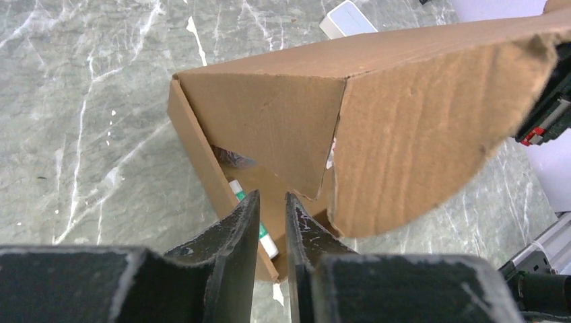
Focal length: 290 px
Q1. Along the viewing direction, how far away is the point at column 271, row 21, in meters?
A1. 0.384 meters

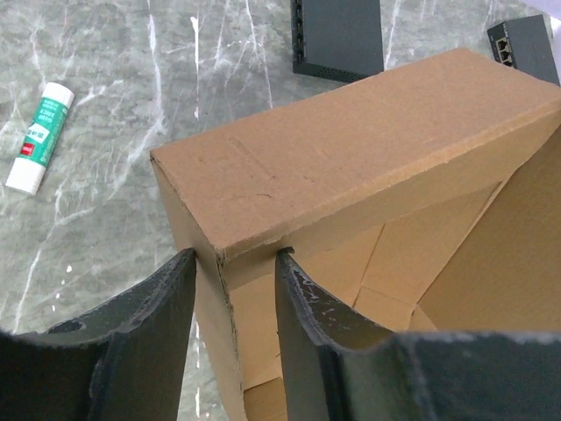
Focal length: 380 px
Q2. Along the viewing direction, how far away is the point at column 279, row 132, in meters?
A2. 0.160 meters

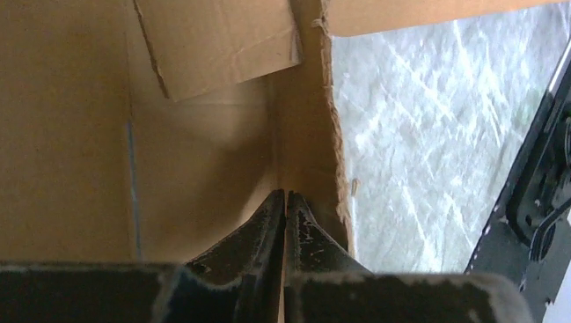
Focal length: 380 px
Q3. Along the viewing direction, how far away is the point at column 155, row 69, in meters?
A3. 0.137 meters

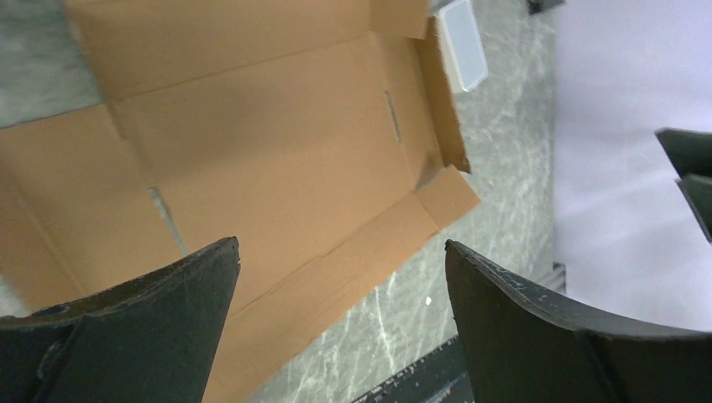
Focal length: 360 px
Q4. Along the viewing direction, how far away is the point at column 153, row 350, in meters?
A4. 0.087 meters

